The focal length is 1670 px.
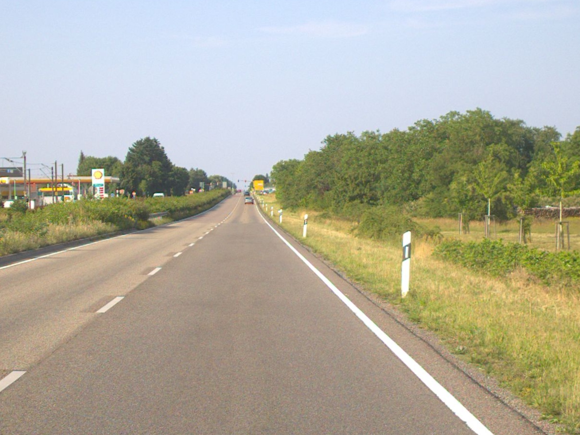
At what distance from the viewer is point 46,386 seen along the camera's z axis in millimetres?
14439

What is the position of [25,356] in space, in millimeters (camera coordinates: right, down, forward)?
(-2752, 1440, 17283)

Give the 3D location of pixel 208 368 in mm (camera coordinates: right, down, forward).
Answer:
(-805, 1475, 16402)

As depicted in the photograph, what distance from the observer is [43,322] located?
22.3 metres

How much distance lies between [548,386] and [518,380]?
3.56 ft

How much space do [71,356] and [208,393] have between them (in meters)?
3.63

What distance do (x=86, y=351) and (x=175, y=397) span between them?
4335 millimetres

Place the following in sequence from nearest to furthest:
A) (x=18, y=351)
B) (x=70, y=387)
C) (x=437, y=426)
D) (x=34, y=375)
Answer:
1. (x=437, y=426)
2. (x=70, y=387)
3. (x=34, y=375)
4. (x=18, y=351)

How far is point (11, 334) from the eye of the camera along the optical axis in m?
20.2

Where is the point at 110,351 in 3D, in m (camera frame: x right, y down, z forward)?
(-1.95, 1.44, 18.02)

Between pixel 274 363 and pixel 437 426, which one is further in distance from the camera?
pixel 274 363

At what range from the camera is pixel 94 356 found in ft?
56.9

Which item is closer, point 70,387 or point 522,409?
point 522,409

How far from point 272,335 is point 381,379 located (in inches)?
207

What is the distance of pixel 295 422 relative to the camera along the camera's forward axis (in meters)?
12.3

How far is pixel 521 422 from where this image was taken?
41.2ft

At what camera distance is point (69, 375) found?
50.9 ft

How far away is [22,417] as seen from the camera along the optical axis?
12.3 m

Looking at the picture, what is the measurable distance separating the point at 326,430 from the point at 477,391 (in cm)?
312

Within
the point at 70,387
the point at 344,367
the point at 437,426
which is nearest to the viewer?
the point at 437,426

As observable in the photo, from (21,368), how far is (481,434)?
578 centimetres

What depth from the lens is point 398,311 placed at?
1042 inches

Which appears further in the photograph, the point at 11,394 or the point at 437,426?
the point at 11,394
